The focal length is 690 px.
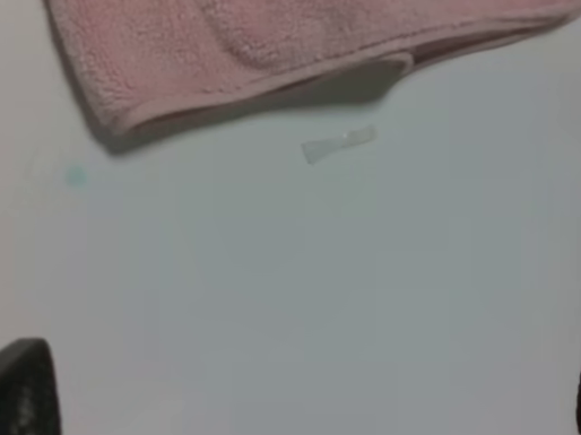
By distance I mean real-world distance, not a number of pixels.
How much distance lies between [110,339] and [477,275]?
20.0cm

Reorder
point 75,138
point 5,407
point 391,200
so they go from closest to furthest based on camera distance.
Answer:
point 5,407, point 75,138, point 391,200

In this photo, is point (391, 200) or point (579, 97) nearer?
point (391, 200)

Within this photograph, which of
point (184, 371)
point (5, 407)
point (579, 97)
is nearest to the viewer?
point (5, 407)

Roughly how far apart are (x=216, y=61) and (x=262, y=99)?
0.111 feet

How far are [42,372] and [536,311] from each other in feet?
1.155

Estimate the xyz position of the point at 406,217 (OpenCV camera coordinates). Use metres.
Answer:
(0.060, 0.000, 0.357)

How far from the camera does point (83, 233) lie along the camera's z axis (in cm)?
28.8

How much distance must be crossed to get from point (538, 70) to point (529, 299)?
0.132 metres

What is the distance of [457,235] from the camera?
1.222 feet

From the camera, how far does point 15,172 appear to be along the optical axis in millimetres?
275

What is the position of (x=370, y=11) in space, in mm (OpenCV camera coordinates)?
(34, -89, 295)

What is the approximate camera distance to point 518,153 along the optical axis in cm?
38.6

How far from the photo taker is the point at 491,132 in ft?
1.234

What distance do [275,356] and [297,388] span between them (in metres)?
0.021

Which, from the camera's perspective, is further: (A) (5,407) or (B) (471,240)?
(B) (471,240)

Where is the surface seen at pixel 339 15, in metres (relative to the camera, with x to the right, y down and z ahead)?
(0.021, -0.087, 0.294)

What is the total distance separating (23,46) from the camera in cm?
27.1

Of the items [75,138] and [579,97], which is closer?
[75,138]

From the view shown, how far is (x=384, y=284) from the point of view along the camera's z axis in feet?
1.165

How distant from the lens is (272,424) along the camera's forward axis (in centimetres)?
33.5

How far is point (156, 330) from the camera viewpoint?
305 mm

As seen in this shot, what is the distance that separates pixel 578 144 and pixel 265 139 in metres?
0.202
